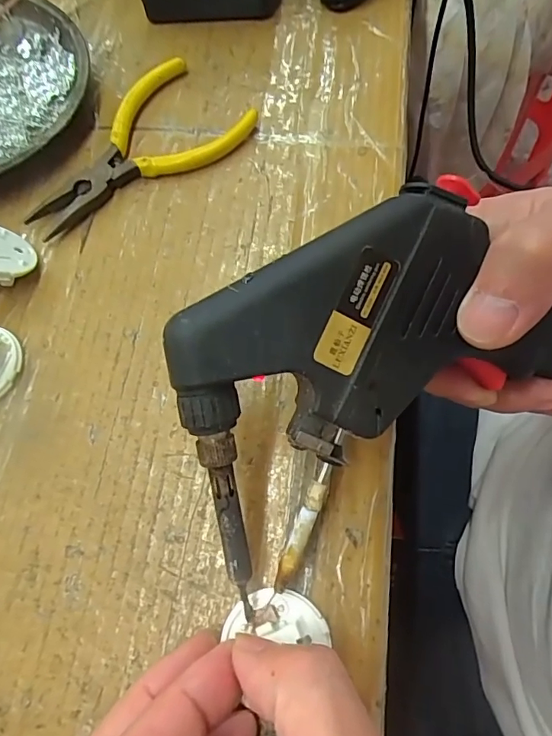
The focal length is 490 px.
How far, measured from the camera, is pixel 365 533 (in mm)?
187

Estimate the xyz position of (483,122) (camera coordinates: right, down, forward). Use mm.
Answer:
(280, -332, 655)

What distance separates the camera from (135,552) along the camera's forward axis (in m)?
0.189

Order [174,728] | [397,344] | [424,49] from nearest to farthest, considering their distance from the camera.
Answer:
[174,728] → [397,344] → [424,49]

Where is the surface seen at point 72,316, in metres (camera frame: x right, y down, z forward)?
(-0.095, -0.024, 0.227)

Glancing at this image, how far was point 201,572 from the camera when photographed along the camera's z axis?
186 millimetres

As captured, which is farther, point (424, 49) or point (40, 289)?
point (424, 49)

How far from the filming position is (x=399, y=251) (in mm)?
155

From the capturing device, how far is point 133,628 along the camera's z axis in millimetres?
180

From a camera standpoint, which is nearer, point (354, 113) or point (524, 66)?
point (354, 113)

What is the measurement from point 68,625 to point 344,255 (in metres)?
0.168

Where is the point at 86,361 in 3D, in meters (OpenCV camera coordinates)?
(-0.085, -0.003, 0.218)

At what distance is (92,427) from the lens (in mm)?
207

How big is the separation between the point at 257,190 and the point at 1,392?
6.01 inches

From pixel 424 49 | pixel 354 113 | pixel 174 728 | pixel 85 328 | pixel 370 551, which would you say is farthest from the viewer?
pixel 424 49

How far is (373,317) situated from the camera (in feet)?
0.512

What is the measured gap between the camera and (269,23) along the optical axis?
0.925ft

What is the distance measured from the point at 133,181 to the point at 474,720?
0.394 meters

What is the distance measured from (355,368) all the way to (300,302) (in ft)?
0.091

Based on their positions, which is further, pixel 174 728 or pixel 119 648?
pixel 119 648

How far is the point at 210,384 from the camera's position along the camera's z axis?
14.8 centimetres

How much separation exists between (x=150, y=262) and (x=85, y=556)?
0.437 ft

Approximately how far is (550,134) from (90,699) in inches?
48.16
